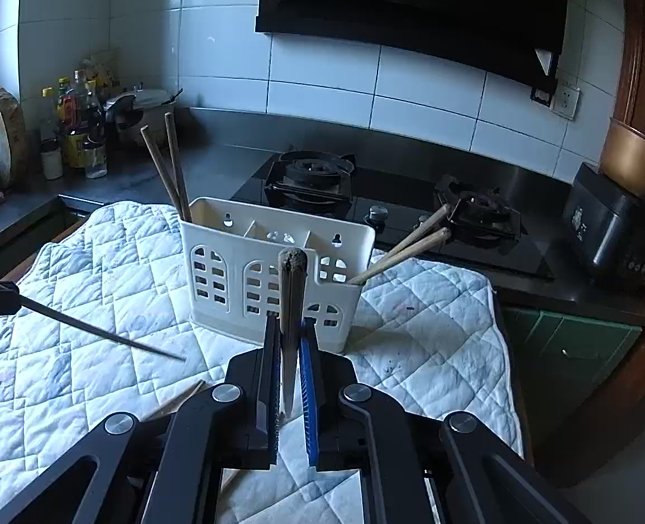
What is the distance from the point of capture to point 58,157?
2.310 feet

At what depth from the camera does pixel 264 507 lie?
233 mm

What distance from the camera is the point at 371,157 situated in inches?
39.82

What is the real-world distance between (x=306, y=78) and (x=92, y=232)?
75.0 centimetres

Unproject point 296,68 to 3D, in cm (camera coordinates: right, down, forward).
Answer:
(-6.6, -58.0, 91.6)

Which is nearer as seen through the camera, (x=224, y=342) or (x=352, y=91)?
(x=224, y=342)

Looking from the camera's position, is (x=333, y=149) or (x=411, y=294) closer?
(x=411, y=294)

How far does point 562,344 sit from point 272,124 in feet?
3.319

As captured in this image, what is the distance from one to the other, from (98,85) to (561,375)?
163.8 cm

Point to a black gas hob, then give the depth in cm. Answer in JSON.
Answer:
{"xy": [342, 196], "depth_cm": 78.1}

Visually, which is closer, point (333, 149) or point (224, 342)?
point (224, 342)

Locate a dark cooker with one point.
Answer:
(615,229)

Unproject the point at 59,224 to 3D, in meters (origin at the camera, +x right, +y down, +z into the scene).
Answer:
(-0.660, -0.085, 0.680)

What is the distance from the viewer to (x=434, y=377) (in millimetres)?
376

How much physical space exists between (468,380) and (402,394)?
9.4 centimetres

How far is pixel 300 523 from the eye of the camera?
0.740 feet

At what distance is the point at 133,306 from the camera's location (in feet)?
1.290

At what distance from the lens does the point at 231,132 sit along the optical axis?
1026 mm

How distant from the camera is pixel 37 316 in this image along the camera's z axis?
336 mm
